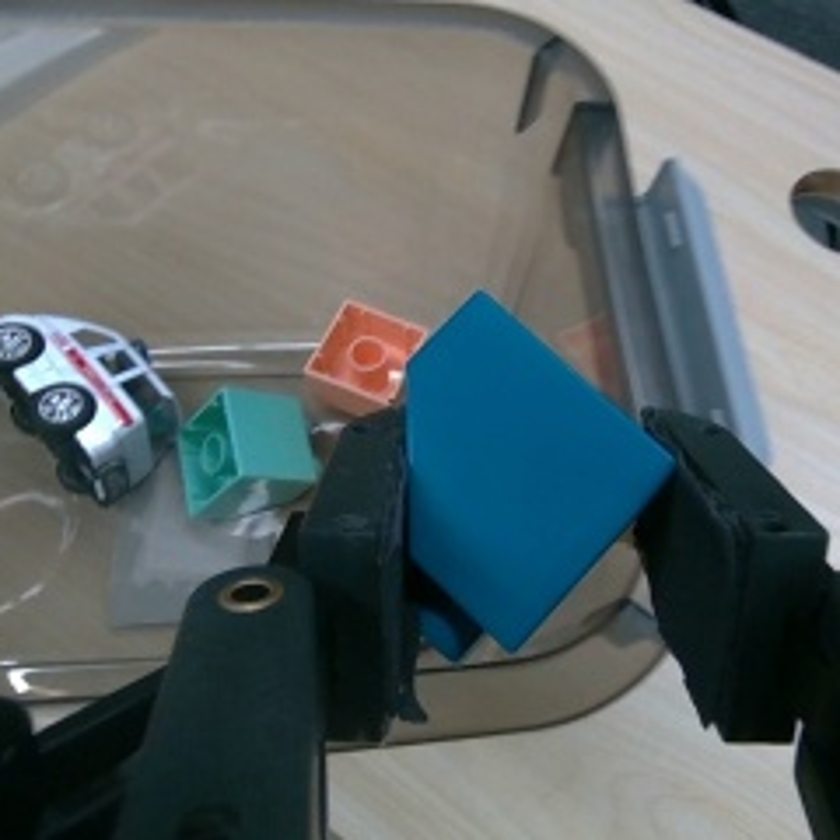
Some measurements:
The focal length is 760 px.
- Is the width of the blue plastic brick @ <540, 470> shorter than 4.6 centimetres? Return a boolean.
- true
- In the picture, would the blue plastic brick @ <540, 470> be moved right or left to get to the toy car?
- left
- From where the camera sits, is the blue plastic brick @ <540, 470> farther or closer than the toy car?
- closer
